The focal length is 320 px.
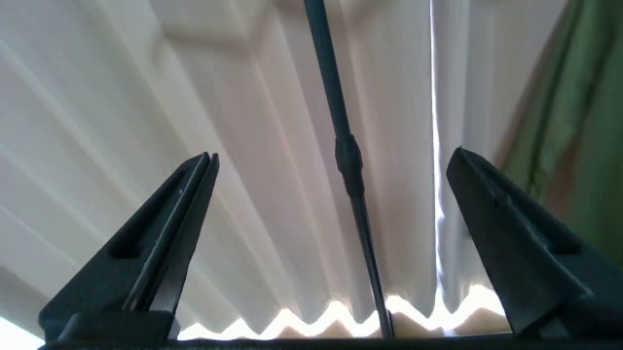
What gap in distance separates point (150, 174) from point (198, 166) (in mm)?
597

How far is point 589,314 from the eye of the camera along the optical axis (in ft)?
0.276

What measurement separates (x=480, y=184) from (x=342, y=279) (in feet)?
2.910

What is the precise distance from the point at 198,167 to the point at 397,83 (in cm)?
47.4

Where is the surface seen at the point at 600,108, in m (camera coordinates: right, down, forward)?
(0.415, -0.092, 0.458)

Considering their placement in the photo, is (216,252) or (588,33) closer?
(588,33)

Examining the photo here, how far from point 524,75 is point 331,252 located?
0.592 m

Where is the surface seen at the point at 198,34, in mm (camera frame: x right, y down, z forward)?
(-170, -213, 496)

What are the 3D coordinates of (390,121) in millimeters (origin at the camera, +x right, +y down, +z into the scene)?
(156, -99, 611)

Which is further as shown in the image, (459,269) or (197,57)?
(459,269)

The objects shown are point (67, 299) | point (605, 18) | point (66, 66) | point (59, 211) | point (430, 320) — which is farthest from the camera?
point (430, 320)

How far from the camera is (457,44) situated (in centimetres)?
47.3

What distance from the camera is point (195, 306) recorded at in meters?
1.045

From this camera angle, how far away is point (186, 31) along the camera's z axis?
488mm

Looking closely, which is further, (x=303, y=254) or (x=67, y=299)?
(x=303, y=254)

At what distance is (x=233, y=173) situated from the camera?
2.135 ft

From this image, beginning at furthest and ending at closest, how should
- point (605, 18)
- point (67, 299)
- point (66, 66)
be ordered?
point (66, 66)
point (605, 18)
point (67, 299)

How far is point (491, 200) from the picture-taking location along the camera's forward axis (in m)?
0.128

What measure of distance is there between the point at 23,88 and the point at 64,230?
1.307 ft

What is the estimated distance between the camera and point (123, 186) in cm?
70.0

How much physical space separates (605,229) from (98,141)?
3.022 ft

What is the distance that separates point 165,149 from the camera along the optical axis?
644mm

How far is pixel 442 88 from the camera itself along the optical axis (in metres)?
0.526
